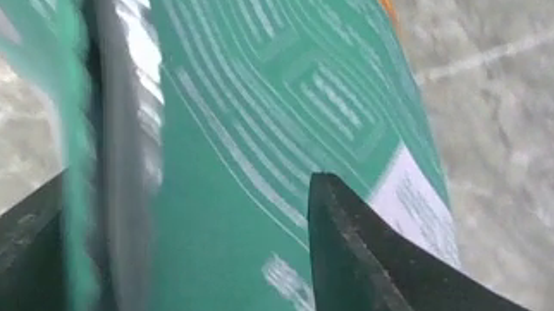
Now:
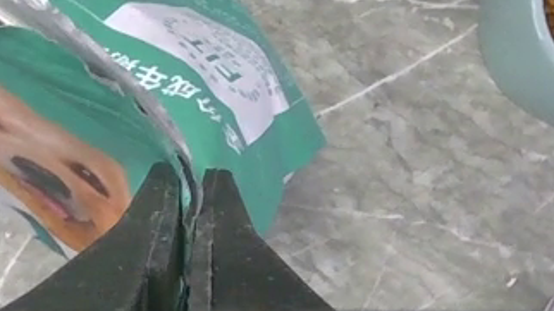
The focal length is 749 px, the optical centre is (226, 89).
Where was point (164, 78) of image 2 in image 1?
moved
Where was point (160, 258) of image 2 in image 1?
on the gripper
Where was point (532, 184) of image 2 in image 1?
out of view
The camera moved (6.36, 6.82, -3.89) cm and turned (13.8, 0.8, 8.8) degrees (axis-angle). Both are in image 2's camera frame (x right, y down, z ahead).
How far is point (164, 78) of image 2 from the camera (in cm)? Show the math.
In image 1: it moved, so can't triangulate
Depth ≈ 17.5 cm
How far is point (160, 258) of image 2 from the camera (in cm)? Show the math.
In image 1: it moves with the camera, so can't triangulate
Depth ≈ 9.6 cm
